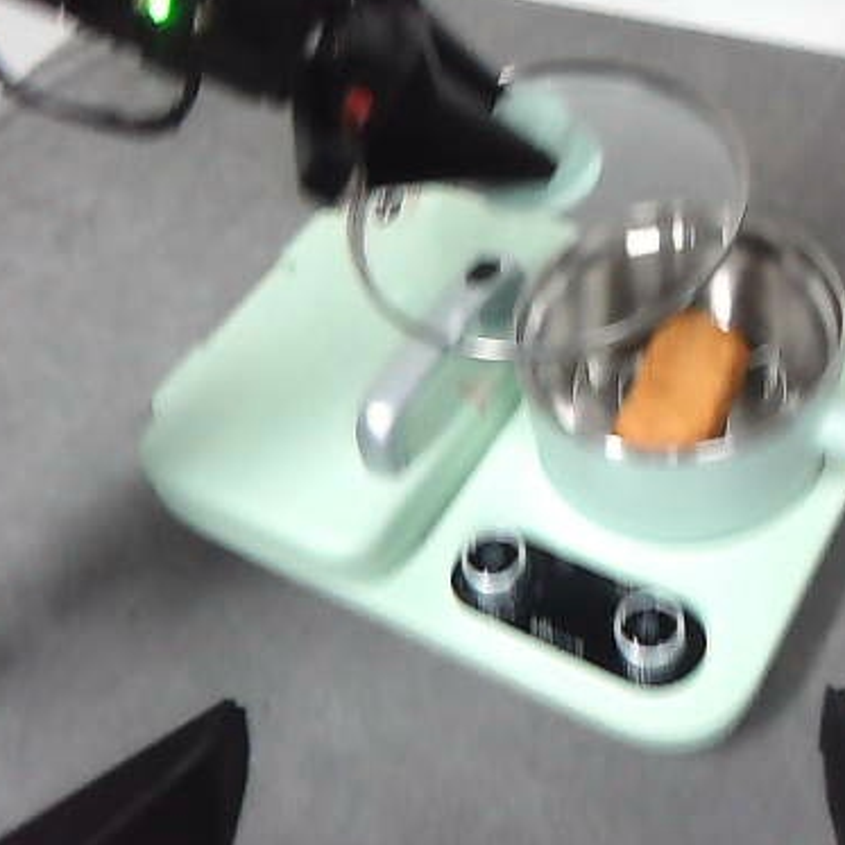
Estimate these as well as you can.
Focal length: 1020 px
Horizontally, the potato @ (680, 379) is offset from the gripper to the right.
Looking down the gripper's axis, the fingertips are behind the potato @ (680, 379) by 346 millimeters.
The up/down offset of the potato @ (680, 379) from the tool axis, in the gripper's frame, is 51 millimeters down.
